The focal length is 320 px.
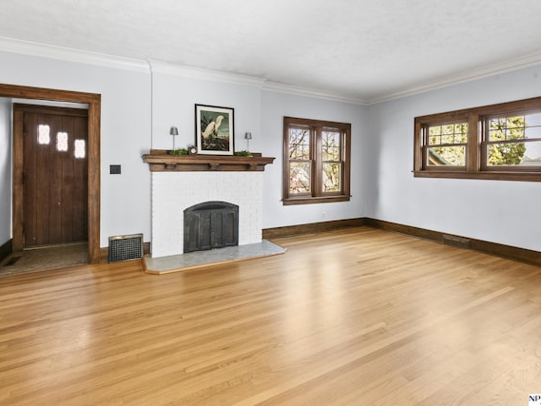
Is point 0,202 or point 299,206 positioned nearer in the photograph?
point 0,202

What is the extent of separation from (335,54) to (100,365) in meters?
4.41

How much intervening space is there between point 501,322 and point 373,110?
543cm

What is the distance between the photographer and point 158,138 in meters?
4.83

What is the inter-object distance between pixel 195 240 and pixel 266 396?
3411 mm

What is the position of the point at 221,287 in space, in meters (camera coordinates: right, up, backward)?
(-0.56, -0.96, -3.62)

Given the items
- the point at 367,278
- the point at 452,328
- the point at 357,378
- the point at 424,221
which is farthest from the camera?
the point at 424,221

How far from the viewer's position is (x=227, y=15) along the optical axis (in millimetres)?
3297

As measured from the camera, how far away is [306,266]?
4.41m

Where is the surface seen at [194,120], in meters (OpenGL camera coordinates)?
(-1.22, 1.32, -5.07)

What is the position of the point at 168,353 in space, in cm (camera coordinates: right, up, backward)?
(-74, -109, -231)

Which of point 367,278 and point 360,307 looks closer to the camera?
point 360,307

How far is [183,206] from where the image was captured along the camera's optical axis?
4.91 metres

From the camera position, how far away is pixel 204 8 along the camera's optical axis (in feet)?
10.3

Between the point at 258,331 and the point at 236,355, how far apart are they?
374 mm

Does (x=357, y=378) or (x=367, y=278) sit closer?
(x=357, y=378)

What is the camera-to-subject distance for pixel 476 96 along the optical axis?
17.0 ft

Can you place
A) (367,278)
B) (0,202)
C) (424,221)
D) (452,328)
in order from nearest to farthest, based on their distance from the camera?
(452,328) → (367,278) → (0,202) → (424,221)

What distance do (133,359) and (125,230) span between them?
112 inches

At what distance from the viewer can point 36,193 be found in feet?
17.7

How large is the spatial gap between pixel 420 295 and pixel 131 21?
4282 mm

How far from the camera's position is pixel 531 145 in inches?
184

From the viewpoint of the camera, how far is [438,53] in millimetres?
4352
